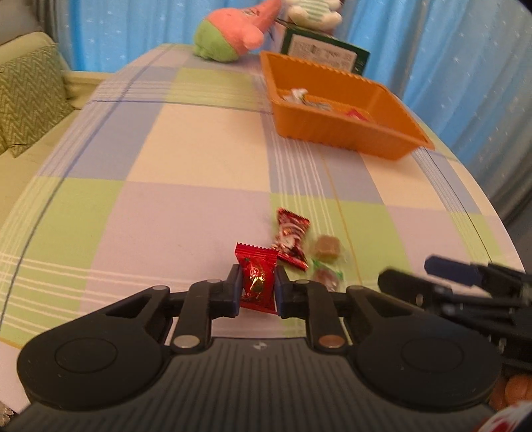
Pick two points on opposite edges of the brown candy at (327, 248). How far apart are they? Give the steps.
True span ≈ 2.6 cm
Endpoints: (311, 247), (341, 250)
Span in pixels = sqrt((341 - 311)^2 + (250 - 247)^2) = 30 px
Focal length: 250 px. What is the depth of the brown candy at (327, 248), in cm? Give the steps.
Distance = focal length * true span / span in pixels = 250 * 2.6 / 30 = 21.7 cm
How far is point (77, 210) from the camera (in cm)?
18.5
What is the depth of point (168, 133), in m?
0.283
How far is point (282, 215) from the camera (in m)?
0.214
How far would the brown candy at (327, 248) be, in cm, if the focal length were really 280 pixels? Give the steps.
Distance = focal length * true span / span in pixels = 280 * 2.6 / 30 = 24.3 cm
